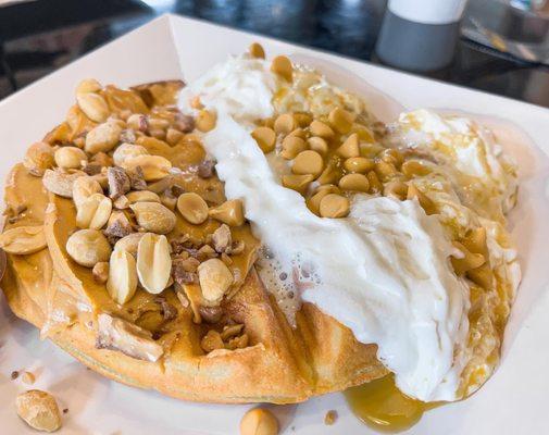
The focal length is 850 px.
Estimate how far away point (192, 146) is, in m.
0.243
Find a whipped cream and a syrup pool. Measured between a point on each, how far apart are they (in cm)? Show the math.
Whipped cream: pixel (349, 250), depth ~ 20.8 cm
Syrup pool: pixel (386, 406), depth ~ 21.6 cm
Difference across the image ~ 4.1 cm
Depth difference = 21.6 - 20.8 = 0.8 cm
Distance = sqrt(difference across the image**2 + depth difference**2) = sqrt(4.1**2 + 0.8**2) = 4.2 cm
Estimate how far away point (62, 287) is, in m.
0.204
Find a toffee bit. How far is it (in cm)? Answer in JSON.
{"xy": [117, 182], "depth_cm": 21.4}
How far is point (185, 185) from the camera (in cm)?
22.9
